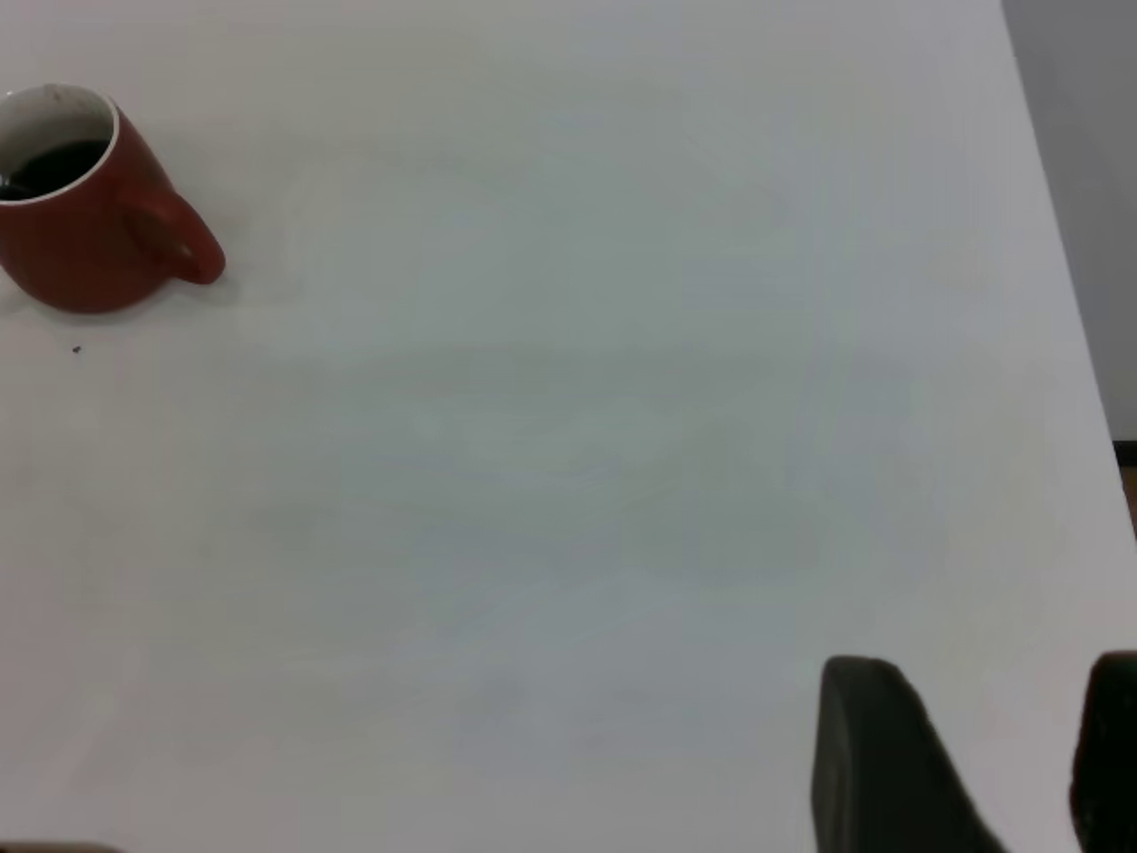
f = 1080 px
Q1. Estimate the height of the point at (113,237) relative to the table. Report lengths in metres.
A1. approximately 0.053 m

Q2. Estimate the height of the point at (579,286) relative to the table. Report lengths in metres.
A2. approximately 0.000 m

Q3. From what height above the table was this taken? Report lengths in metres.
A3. approximately 0.472 m

